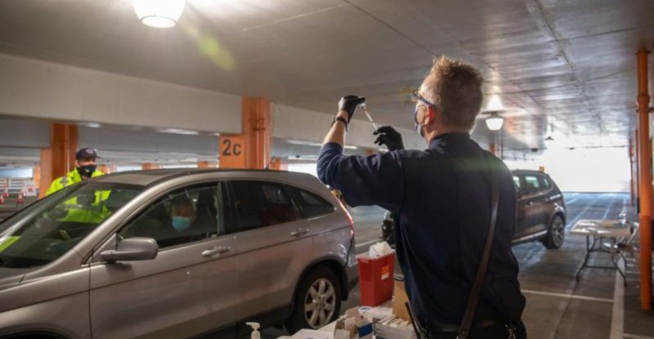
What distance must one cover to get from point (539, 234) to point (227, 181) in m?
7.68

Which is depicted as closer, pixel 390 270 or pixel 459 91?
pixel 459 91

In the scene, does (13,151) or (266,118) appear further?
(13,151)

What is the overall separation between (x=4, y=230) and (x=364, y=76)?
5.59m

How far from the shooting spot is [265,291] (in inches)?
161

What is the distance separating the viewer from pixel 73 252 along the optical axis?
119 inches

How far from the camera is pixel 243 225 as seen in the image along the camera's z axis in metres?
4.09

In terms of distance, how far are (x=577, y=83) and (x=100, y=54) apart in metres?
7.94

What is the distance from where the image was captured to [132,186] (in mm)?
3701

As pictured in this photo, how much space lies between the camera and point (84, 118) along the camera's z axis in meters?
7.02

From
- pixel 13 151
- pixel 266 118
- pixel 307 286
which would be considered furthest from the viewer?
pixel 13 151

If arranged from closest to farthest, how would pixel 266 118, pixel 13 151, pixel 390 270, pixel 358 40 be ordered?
pixel 390 270
pixel 358 40
pixel 266 118
pixel 13 151

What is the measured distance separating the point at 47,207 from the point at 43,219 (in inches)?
7.1

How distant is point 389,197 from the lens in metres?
1.61

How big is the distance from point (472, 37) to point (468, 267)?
4.54m

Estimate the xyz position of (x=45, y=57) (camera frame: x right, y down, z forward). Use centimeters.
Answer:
(-386, -153, 636)

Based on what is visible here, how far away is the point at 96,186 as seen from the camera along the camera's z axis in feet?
12.8

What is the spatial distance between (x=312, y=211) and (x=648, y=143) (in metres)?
4.38

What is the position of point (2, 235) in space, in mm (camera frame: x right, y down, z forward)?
(-2400, 490, 3438)

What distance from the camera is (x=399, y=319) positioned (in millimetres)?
2711

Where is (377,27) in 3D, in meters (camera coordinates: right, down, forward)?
(0.56, -1.57, 5.13)

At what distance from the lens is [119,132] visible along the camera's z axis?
15016mm

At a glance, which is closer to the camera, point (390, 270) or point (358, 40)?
point (390, 270)
